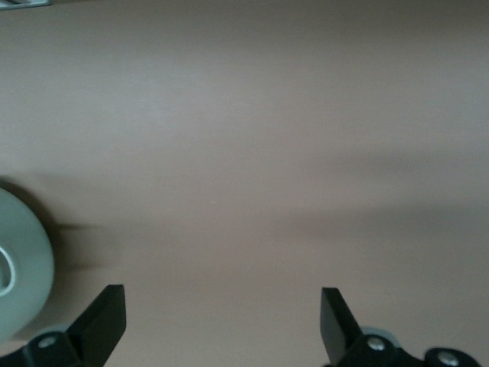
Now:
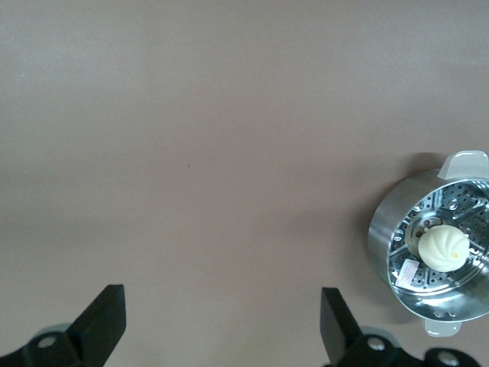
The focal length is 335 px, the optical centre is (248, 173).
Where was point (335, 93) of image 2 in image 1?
out of view
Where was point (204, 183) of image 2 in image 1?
[402, 308]
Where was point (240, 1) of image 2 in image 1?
[452, 111]
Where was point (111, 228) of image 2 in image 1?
[294, 353]
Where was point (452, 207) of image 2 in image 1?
out of view
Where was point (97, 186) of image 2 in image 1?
[281, 310]
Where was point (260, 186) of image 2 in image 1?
[470, 313]
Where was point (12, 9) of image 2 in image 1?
[207, 136]
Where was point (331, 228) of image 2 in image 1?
out of view
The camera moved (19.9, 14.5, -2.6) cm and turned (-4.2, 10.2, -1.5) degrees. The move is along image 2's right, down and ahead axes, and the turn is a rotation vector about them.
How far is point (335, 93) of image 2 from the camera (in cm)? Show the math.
Same point in image 1: out of view, so can't triangulate
Depth by eye ≈ 52.3 cm
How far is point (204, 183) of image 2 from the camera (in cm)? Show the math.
Same point in image 1: (402, 308)
Lens distortion: small
Corrected for the turn = (402, 308) rotated by (4.2, -10.2, 1.5) degrees = (329, 276)
Parallax in x = 329 − 204 = 125 px
Pixels from centre = 329 − 248 = 81 px
Depth = (focal length × move right − pixels from centre × move ahead) ÷ parallax = (335 × 19.9 − 81 × (-2.6)) ÷ 125 = (6666.5 − (-210.6)) ÷ 125 = 6877.1 ÷ 125 = 55.0 cm
